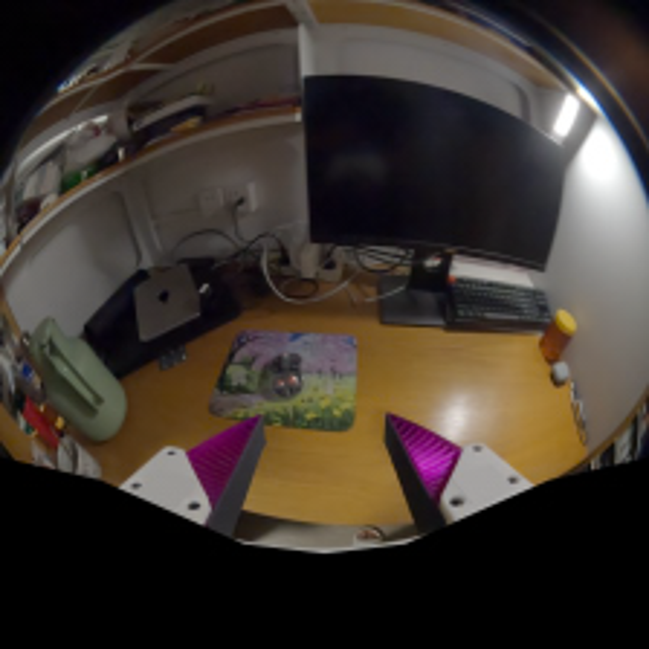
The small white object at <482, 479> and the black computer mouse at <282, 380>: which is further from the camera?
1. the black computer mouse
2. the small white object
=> 1
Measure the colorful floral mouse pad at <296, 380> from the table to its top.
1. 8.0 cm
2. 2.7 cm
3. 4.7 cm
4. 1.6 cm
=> 2
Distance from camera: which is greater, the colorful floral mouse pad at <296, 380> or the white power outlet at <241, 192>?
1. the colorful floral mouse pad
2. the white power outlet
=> 2
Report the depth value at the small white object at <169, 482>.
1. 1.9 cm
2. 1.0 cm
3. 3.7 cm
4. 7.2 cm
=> 4
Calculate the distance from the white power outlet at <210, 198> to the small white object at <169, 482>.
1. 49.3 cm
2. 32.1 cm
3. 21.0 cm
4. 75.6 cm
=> 4
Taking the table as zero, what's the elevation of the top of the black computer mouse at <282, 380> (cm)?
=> 2.8 cm
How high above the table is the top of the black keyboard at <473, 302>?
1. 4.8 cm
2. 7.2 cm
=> 2
